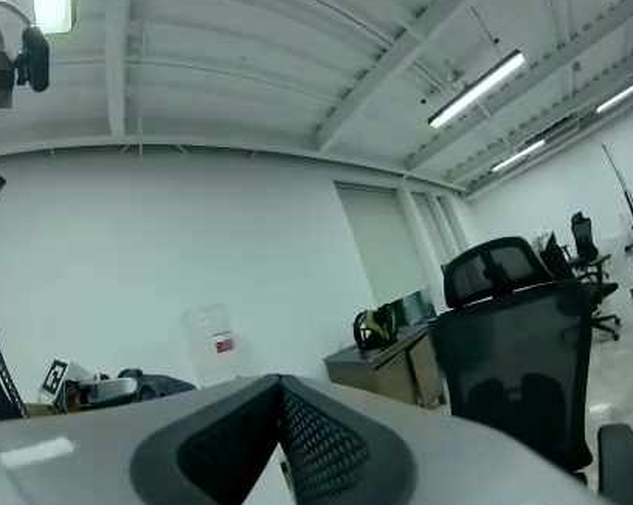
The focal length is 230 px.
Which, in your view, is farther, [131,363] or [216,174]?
[216,174]

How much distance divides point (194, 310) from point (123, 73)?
1.570m

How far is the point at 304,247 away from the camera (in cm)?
221.0

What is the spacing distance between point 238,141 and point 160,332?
1751 mm

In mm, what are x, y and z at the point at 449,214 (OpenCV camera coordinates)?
(2980, -853, 4984)

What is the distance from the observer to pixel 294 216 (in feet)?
7.461

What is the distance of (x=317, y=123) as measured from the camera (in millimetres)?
2393

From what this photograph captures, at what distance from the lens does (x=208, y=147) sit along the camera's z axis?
2.014 metres

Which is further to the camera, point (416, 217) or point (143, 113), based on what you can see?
point (416, 217)

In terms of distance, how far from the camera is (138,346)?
45.81 inches

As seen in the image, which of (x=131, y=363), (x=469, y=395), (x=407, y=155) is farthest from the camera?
(x=407, y=155)

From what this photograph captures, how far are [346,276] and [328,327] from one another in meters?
0.584

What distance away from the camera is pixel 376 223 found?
336.6cm

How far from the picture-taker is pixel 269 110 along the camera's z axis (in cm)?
201.7

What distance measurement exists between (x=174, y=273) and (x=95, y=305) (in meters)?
0.581

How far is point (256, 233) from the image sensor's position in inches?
77.41

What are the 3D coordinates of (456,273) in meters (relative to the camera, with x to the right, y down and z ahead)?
(0.493, 0.070, 0.774)
